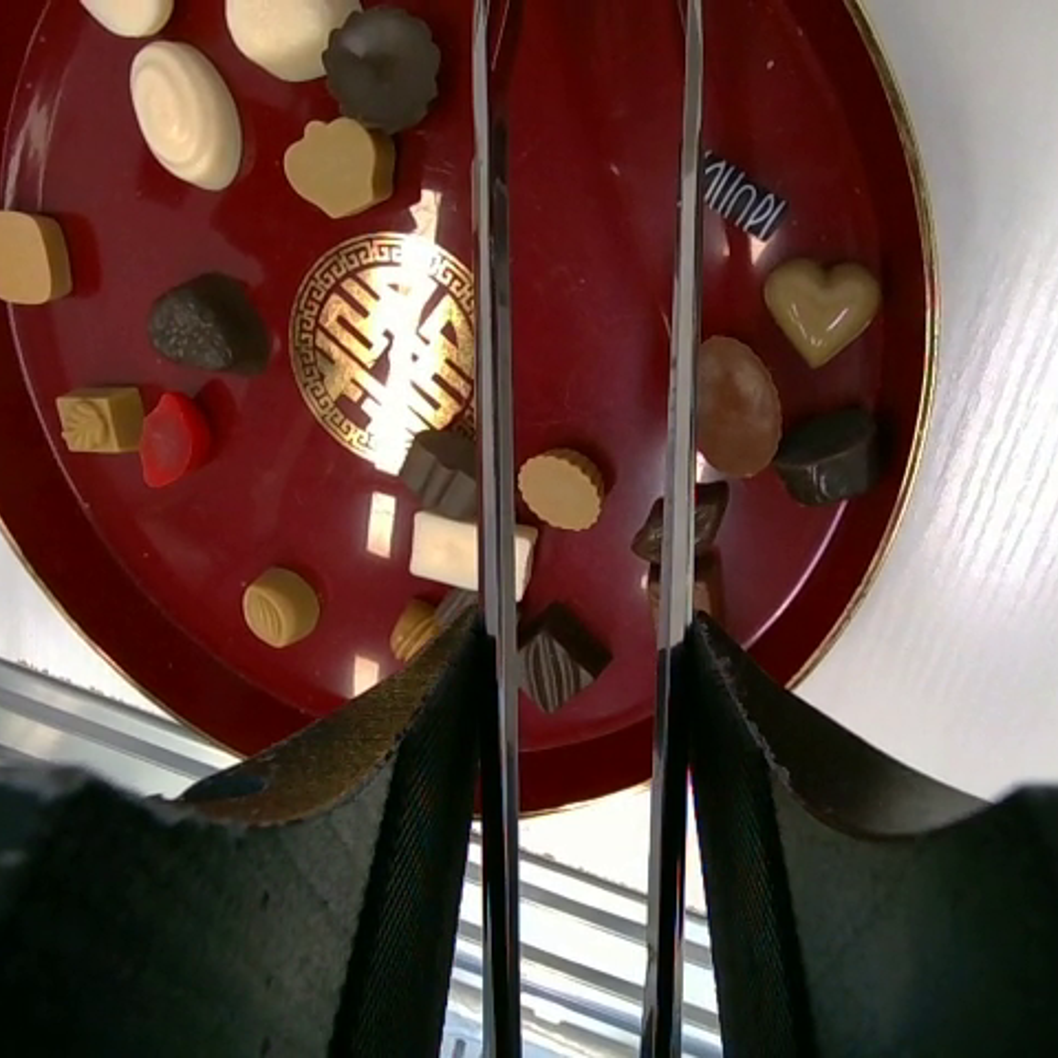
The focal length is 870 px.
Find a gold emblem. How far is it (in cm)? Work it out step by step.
Location: (384, 309)
Opposite edges: (382, 234), (382, 470)
Apparent size = 470 - 234 = 236 px
True size ~ 7.1 cm
Distance = focal length * true size / apparent size = 870 * 7.1 / 236 = 26.2 cm
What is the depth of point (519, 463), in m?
0.261
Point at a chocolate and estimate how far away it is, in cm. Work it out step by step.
Location: (208, 329)
Opposite edges: (207, 368), (215, 274)
Apparent size = sqrt((215 - 207)**2 + (368 - 274)**2) = 94 px
True size ~ 2.9 cm
Distance = focal length * true size / apparent size = 870 * 2.9 / 94 = 26.8 cm
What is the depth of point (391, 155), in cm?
23.0
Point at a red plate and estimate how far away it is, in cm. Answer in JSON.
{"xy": [20, 109], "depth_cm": 25.6}
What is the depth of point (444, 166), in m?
0.236
